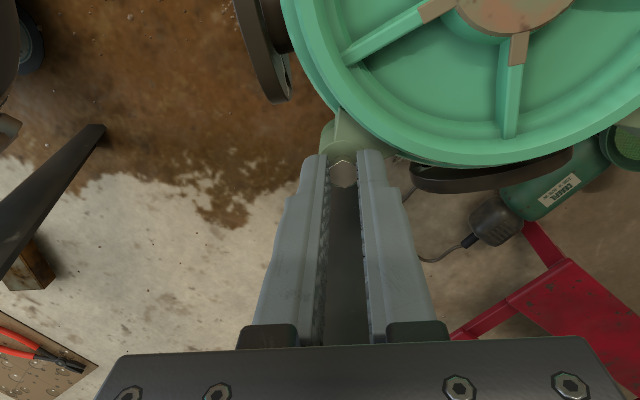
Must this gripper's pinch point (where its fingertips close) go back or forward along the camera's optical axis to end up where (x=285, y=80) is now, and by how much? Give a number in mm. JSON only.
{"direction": "forward", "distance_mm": 28}

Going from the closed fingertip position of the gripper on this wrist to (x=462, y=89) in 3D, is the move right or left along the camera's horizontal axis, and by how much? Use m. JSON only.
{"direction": "right", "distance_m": 0.051}

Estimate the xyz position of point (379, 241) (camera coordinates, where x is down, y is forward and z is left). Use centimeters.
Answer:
(1.2, 10.2, -1.7)

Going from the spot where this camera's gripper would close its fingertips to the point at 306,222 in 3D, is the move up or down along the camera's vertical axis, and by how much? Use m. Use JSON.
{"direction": "down", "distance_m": 0.022}

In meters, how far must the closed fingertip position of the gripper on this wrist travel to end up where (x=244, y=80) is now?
0.355

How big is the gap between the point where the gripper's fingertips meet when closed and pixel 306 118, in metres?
0.344

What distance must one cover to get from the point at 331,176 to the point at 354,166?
1.1cm

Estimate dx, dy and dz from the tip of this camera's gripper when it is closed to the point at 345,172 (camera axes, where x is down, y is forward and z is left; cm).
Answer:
(0.2, -0.7, 0.0)

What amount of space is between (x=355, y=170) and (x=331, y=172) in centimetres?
1.1

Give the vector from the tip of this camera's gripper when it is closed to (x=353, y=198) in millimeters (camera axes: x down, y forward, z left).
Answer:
(13, 192, -22)

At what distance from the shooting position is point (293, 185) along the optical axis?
551mm

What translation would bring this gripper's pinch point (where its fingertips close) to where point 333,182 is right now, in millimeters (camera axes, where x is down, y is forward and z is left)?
(7, -4, 5)

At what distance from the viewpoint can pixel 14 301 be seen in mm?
722

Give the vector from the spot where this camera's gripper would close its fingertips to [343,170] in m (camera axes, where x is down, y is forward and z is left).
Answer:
(0.001, -0.008, 0.001)

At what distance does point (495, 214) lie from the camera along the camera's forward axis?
1.647ft

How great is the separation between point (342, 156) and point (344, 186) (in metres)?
0.014

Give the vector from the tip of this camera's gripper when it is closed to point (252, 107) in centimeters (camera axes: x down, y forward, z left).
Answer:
(-11.2, 32.5, 10.3)

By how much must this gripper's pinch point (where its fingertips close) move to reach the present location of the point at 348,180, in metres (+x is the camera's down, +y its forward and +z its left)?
(0.006, -0.005, -0.002)

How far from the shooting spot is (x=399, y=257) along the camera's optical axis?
9.5 cm

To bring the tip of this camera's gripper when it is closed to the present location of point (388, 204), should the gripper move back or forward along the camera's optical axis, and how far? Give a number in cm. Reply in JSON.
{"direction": "back", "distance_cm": 4.9}
